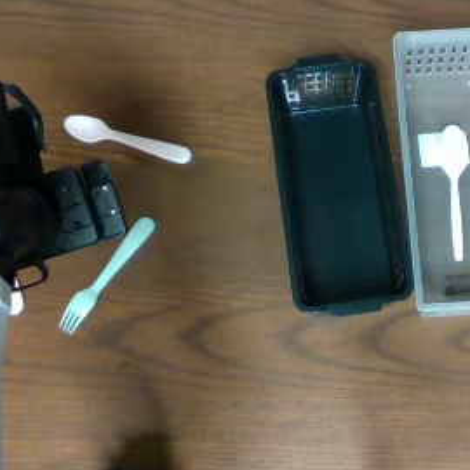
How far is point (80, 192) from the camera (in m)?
0.64
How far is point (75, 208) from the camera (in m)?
0.64
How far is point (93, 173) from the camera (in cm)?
66.6
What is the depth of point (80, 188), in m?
0.64
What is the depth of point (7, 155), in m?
0.55
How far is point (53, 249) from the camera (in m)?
0.64
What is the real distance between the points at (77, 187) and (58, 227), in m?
0.04
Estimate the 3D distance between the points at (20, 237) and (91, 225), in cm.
13.5
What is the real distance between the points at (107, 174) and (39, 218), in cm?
9.3
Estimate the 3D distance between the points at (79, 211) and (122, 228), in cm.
3.9
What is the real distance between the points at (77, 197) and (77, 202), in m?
0.004
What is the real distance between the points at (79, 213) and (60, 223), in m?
0.02
